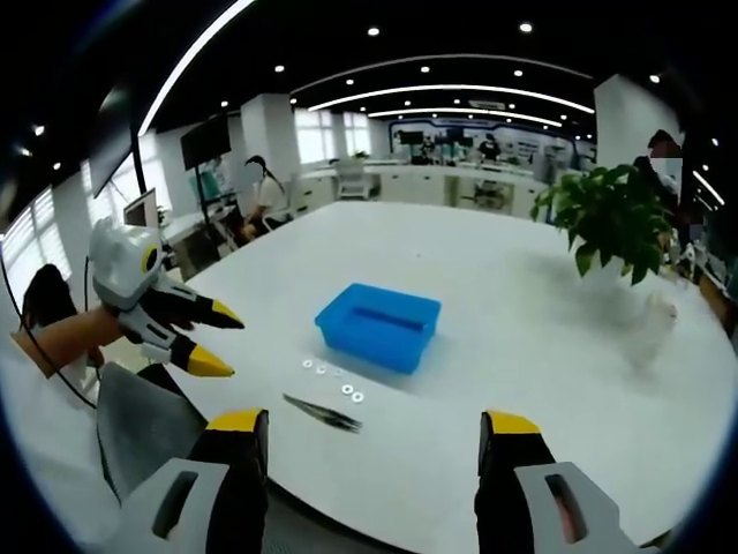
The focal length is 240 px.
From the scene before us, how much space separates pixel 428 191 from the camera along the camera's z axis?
2.534m

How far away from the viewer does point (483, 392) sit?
0.947 ft

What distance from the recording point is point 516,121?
370.7 centimetres

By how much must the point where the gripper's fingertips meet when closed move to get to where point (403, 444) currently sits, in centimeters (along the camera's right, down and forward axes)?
(3.2, 11.2, 11.9)

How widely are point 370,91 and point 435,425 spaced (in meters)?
5.508

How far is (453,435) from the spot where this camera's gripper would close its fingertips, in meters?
0.186

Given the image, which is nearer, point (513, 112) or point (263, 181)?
point (263, 181)

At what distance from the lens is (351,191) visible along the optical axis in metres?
3.010

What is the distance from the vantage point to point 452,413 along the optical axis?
0.891ft

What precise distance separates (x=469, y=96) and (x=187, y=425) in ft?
20.045

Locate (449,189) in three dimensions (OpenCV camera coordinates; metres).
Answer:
(0.935, -1.277, 2.665)

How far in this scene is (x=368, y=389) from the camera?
12.49 inches

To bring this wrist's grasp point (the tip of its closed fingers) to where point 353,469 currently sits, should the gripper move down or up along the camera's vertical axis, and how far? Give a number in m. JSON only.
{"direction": "down", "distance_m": 0.133}

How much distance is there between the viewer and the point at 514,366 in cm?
31.6

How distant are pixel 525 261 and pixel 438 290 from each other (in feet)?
1.025

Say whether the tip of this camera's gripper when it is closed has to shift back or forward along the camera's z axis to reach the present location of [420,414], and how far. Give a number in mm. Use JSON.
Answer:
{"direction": "forward", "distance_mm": 151}

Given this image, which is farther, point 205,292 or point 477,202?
point 477,202

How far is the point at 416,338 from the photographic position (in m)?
0.387

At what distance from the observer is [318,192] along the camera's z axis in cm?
328.1

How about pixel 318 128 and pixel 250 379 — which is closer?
pixel 250 379

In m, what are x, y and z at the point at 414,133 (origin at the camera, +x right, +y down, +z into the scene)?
(0.950, -3.619, 4.539)

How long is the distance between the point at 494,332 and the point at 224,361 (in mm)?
478

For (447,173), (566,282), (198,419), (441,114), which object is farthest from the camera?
(441,114)

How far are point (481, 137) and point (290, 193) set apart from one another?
4.687m

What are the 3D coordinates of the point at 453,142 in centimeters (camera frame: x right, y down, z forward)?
(183.4, -342.8, 449.0)

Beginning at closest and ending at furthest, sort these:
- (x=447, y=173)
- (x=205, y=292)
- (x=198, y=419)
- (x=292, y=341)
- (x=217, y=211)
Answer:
(x=198, y=419)
(x=292, y=341)
(x=205, y=292)
(x=217, y=211)
(x=447, y=173)

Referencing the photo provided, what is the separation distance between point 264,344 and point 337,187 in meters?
3.150
